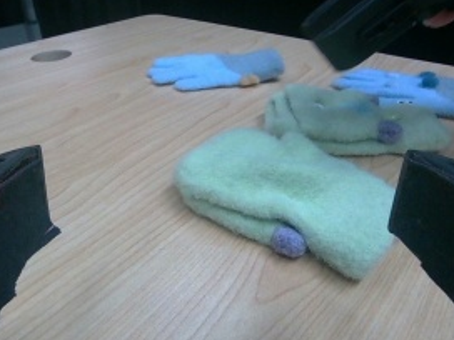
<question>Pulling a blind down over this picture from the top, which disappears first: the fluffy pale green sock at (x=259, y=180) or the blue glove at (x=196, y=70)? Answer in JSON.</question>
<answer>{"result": "the blue glove"}</answer>
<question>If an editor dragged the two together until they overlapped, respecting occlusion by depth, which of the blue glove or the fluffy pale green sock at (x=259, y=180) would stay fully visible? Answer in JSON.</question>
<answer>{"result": "the fluffy pale green sock"}</answer>
